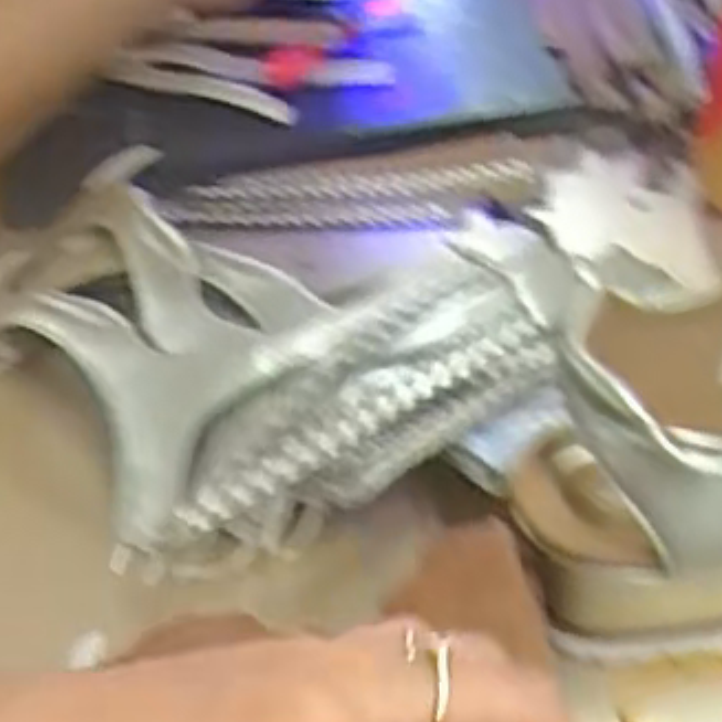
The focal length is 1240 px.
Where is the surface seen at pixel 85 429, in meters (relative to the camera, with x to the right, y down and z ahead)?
(-0.113, 0.028, 0.514)

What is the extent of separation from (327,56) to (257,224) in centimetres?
11.9

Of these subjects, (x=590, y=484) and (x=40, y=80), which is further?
(x=40, y=80)

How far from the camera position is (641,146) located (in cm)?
67.0

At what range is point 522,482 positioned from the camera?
0.399 meters

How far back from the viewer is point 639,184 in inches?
24.62

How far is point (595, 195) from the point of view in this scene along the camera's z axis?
2.048 feet

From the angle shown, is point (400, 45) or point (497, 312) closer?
point (497, 312)

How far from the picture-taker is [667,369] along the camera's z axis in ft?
1.348

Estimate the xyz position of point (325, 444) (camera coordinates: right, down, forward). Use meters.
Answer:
(-0.013, 0.030, 0.449)

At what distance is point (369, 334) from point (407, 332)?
0.015 meters

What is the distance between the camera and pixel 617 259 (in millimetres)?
555

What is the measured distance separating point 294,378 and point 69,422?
0.113 meters

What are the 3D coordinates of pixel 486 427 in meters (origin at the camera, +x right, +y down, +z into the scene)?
(0.046, 0.024, 0.453)

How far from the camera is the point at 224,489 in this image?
436 millimetres

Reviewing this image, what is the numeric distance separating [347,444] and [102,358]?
119 millimetres

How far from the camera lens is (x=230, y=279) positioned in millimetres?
512

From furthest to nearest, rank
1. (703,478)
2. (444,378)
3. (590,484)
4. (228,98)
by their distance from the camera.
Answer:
(228,98) → (444,378) → (590,484) → (703,478)

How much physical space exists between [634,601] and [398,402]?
0.125 m

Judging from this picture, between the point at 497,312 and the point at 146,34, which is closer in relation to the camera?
the point at 497,312

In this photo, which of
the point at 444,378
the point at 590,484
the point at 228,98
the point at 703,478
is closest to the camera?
the point at 703,478

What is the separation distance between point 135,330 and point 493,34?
12.77 inches

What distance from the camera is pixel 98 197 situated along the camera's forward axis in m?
0.602
